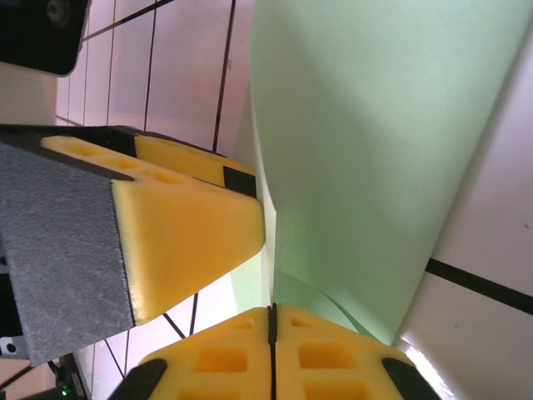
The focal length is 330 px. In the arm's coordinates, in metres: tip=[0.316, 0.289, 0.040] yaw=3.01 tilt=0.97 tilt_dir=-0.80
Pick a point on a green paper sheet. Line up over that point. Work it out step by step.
Green paper sheet: pixel (375, 92)
Going straight down, the gripper lands at: (331, 308)
Error right in the image ≈ 0.019 m
Error up in the image ≈ 0.067 m
Image right, in the arm's axes = (cos(yaw), sin(yaw)) = (cos(3.01), sin(3.01)) = (-0.991, 0.131)
Image up, in the arm's axes = (-sin(yaw), cos(yaw)) = (-0.131, -0.991)
Move = error right × image right + error up × image up = 0.019 × (-0.991, 0.131) + 0.067 × (-0.131, -0.991) = (-0.028, -0.064) m
Goal = tip + move = (0.316, 0.289) + (-0.028, -0.064) = (0.288, 0.225) m
Distance to move = √((-0.028)² + (-0.064)²) = 0.070 m
Lined up before the move (within 0.02 m)? 0.070 ≥ 0.02, so no
